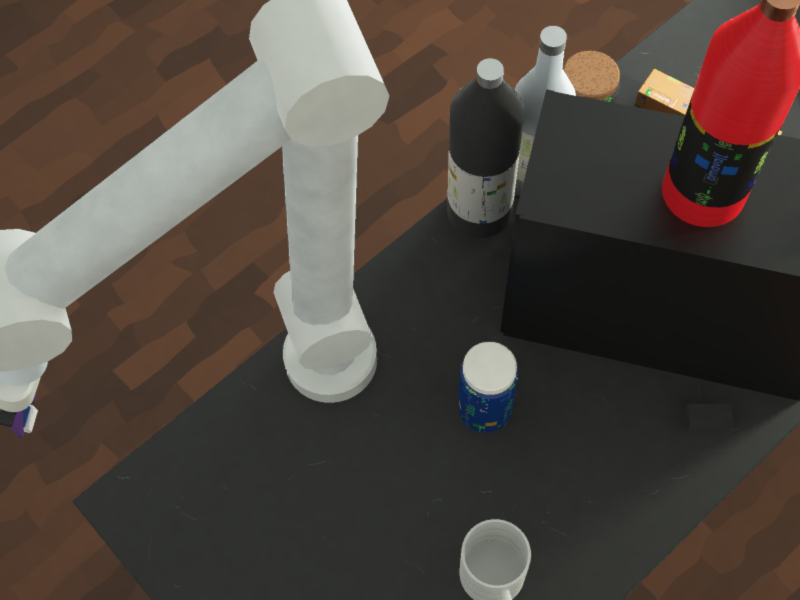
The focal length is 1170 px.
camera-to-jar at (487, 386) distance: 1.33 m.
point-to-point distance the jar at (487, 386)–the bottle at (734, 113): 0.43 m.
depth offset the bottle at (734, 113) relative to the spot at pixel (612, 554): -0.33 m.
